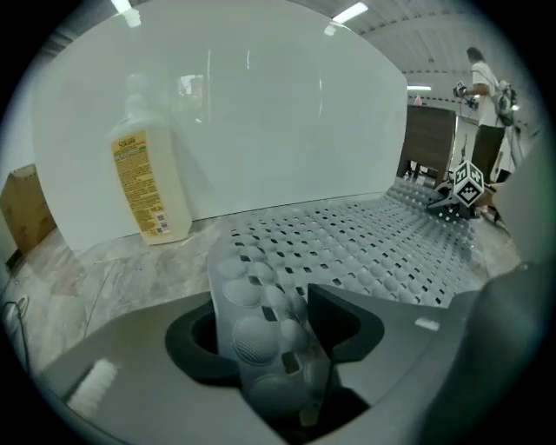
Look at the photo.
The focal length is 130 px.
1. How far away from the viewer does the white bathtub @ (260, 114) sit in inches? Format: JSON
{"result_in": 8.8}
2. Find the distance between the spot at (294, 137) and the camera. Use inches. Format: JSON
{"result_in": 10.8}
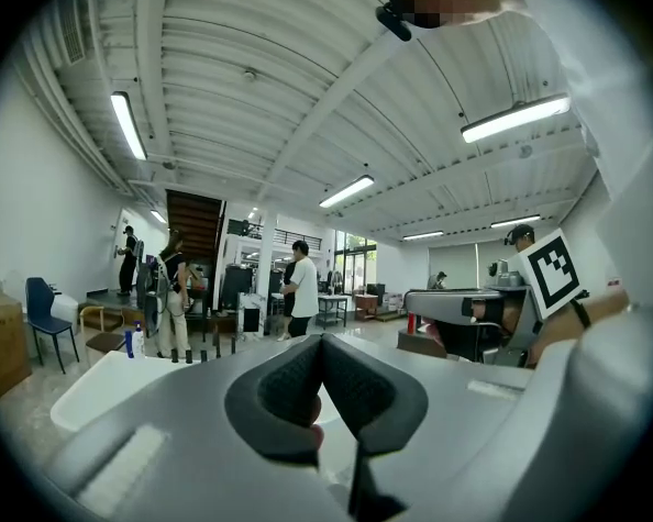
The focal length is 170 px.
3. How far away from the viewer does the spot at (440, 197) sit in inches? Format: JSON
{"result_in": 115.8}
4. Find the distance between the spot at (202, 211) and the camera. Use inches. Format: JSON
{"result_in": 126.3}
